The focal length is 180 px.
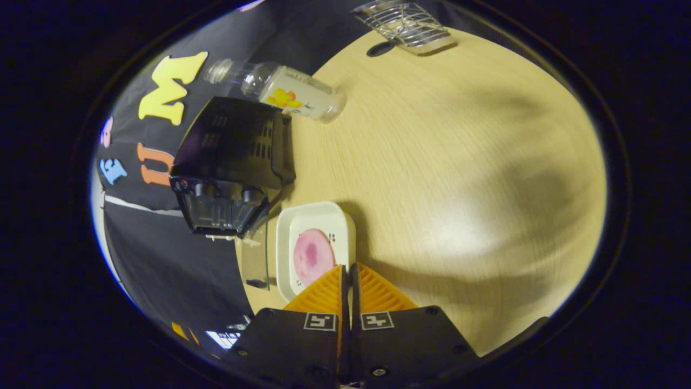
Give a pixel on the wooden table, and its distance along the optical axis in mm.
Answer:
(442, 162), 108 mm

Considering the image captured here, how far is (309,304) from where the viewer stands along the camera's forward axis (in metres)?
0.08

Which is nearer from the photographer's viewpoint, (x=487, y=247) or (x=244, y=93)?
(x=487, y=247)

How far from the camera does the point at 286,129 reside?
31.8cm

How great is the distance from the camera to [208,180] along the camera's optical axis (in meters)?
0.16

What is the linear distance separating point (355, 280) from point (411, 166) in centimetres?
10.5

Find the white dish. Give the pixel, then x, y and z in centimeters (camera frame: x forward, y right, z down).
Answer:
(285, 254), at (21.5, -8.4, 8.5)

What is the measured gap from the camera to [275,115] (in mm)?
295

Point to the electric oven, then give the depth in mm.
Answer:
[232,162], 186 mm

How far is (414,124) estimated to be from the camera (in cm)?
12.7

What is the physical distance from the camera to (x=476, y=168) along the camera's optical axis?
0.09 meters

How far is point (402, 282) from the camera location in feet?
0.38

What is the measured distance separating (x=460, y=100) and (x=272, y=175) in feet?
0.79

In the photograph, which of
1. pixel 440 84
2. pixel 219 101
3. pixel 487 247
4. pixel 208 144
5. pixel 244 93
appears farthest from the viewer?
pixel 219 101

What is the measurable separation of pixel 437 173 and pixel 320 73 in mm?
365

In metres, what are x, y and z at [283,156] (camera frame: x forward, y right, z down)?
(0.277, -0.109, -0.084)

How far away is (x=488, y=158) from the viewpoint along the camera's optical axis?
0.270 feet

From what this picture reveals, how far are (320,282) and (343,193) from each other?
0.343 ft

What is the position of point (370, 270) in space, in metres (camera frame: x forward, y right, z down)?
(0.121, 0.018, 0.062)

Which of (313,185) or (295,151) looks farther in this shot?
(295,151)
